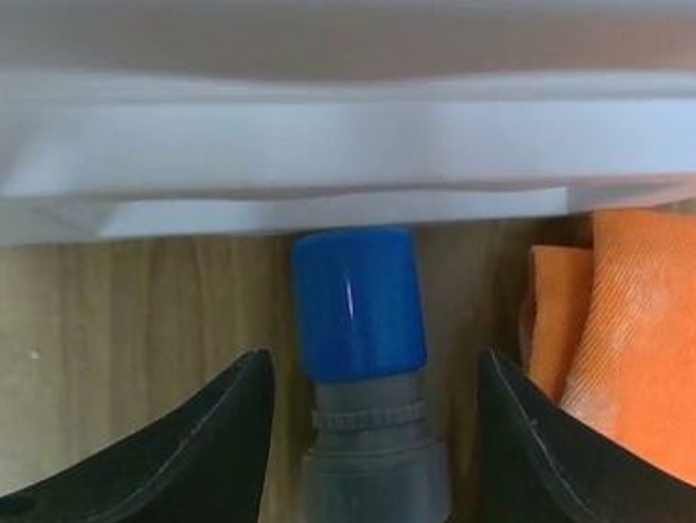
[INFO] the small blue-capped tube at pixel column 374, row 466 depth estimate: 14.7 cm
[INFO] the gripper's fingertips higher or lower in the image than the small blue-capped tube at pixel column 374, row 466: higher
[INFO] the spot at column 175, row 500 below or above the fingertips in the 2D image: below
